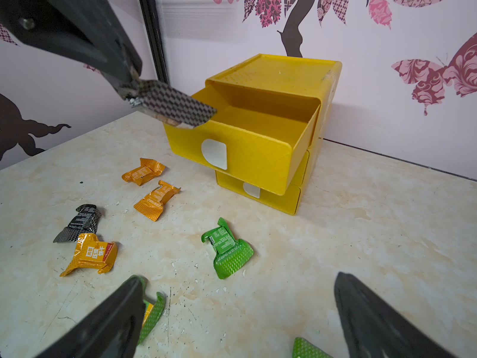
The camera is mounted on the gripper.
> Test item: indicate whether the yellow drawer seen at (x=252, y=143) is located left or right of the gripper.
right
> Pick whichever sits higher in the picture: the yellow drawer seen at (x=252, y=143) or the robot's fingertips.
the yellow drawer seen at (x=252, y=143)
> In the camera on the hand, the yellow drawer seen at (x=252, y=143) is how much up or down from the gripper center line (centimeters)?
1.6 cm up
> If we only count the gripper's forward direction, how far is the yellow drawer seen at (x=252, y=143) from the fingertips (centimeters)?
about 14.6 cm
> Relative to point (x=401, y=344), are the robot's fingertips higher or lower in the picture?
higher
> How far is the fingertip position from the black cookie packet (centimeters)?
about 40.8 cm
